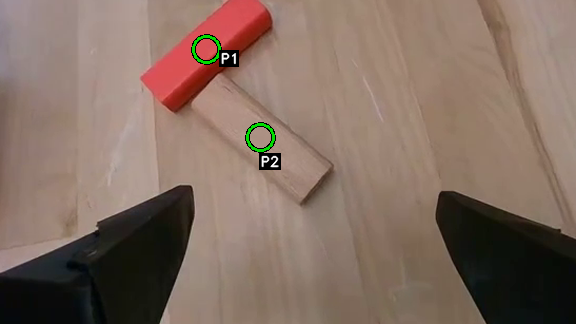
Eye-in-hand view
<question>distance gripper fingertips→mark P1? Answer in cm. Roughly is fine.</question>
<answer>12 cm</answer>
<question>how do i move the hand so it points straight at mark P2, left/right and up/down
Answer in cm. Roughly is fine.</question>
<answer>3 cm to the left, 0 cm up</answer>
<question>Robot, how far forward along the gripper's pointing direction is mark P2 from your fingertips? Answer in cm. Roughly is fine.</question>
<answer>7 cm</answer>
